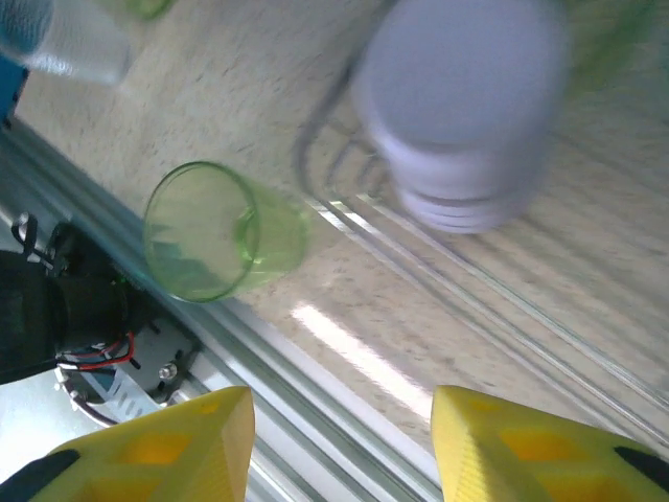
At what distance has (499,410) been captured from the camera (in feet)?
0.250

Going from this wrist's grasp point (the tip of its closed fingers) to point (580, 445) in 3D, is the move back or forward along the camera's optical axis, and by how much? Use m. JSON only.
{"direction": "back", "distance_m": 0.029}

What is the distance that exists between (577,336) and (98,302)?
1.146 feet

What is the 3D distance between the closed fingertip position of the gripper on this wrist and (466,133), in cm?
8.6

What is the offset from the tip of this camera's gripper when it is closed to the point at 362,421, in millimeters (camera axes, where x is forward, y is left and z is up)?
(203, -18, -86)

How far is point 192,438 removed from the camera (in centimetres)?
6.8

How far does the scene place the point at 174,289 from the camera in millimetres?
241

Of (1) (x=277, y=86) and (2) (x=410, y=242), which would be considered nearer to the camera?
(2) (x=410, y=242)

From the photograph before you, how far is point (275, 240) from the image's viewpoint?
245 millimetres

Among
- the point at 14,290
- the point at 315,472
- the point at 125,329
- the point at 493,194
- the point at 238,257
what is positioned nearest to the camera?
the point at 493,194

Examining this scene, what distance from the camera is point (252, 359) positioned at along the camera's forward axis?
1.077ft

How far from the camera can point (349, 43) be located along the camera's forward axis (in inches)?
11.84

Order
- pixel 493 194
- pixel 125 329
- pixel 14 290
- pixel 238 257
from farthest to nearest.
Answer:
pixel 125 329 > pixel 14 290 > pixel 238 257 > pixel 493 194

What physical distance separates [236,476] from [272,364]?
0.247 meters

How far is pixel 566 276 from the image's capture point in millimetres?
251

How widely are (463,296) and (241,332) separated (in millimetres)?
175

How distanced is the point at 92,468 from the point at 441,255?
24.5cm

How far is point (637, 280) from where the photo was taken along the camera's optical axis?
0.781ft

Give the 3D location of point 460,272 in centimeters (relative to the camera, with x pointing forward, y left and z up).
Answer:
(27.3, -8.3, -1.1)

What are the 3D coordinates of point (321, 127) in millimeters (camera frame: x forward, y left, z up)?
(309, 11, 97)

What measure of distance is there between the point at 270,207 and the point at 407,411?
16.9 cm

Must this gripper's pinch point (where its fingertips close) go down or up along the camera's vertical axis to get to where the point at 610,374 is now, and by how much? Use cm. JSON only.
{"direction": "down", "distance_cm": 3.7}

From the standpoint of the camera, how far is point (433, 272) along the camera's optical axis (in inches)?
11.01

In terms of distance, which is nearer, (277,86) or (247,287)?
(247,287)

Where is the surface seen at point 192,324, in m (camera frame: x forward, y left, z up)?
(0.350, 0.123, -0.060)

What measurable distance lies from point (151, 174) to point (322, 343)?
21.8 centimetres

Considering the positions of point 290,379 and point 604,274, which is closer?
point 604,274
